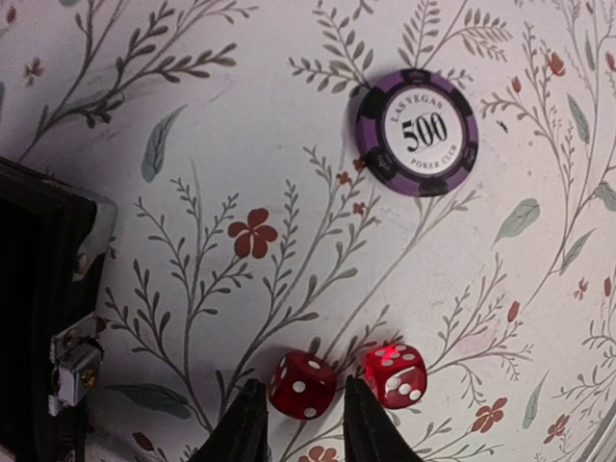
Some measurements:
The purple poker chip: how far in front of the fingers, along the direction the hand points? In cm, please. A rough figure will do. Write numbers in words. three centimetres
Along the hand's up/down axis, how far is the red die at <397, 377> from the gripper's pointing line? In cm, please. A rough figure will do. Write numbers in words. up: one centimetre
what's the side-to-side gap from the fingers to the purple poker chip
In cm, please. A rough figure will do. Write numbers in words. right: three centimetres
Work out how far left or right the red die at <397, 377> is from the claw. In cm, please. A rough figure will do. Write numbers in words. right: three centimetres
